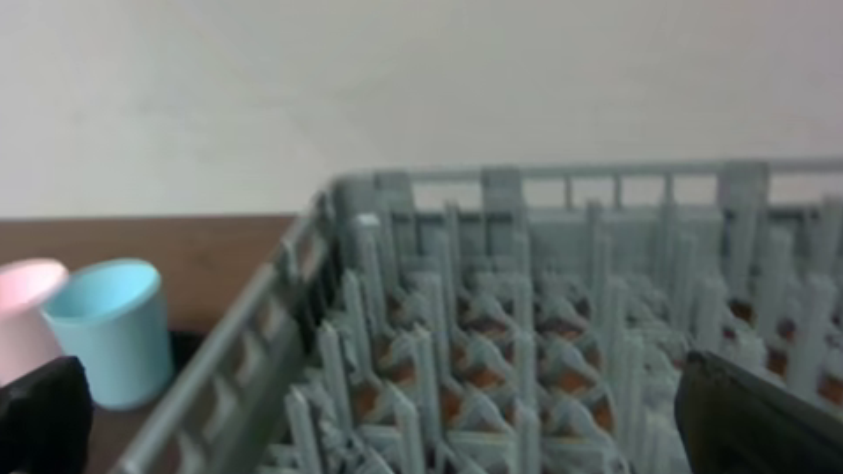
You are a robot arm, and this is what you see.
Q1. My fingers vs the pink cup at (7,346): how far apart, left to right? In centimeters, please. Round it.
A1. 26 cm left

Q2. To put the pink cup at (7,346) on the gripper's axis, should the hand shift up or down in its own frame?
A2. down

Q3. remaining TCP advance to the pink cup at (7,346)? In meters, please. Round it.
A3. 0.23 m

